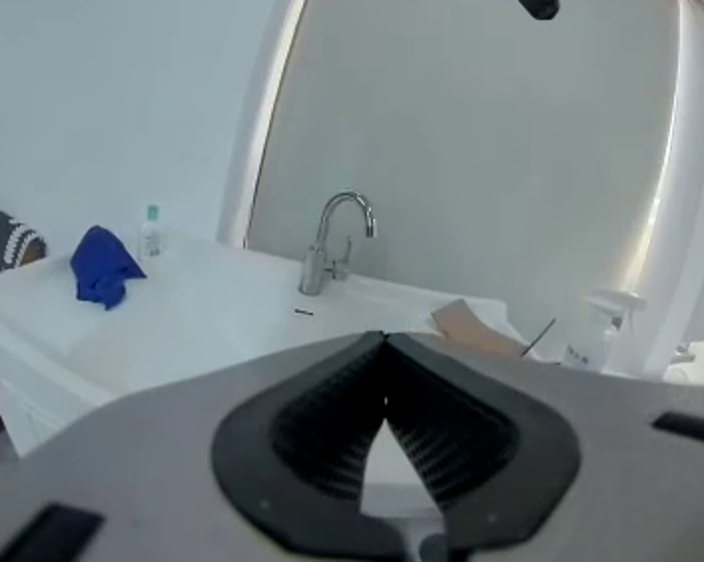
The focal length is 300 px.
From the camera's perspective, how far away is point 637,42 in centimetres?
62.0

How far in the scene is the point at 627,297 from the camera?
1.064ft

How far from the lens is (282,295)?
2.271 ft

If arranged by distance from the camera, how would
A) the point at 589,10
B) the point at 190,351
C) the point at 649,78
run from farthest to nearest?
the point at 649,78
the point at 589,10
the point at 190,351

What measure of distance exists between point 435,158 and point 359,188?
248 millimetres

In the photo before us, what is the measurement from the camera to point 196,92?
0.60 meters

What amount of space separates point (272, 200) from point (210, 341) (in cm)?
50.0

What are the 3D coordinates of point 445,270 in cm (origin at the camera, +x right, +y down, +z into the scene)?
(30.0, -2.8, 95.4)

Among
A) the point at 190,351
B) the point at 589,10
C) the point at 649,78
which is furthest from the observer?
the point at 649,78

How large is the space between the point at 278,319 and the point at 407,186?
527mm

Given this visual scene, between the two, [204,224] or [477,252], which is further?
[477,252]

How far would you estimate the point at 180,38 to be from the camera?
0.55 m

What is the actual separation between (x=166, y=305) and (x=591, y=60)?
4.728 feet

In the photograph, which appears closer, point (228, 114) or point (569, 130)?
point (228, 114)

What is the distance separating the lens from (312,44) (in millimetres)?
696

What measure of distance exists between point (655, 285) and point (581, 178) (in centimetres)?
61.7

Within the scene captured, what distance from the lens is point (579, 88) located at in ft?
2.35

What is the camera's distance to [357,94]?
0.75m

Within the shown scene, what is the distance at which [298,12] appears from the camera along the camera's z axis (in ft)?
2.14

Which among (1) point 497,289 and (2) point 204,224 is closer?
(2) point 204,224

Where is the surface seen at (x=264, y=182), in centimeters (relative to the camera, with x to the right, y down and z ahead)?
(-26.6, -28.3, 84.9)

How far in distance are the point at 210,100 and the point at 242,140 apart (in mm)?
128

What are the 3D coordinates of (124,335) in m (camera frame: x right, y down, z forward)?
(-0.353, 0.104, 0.434)
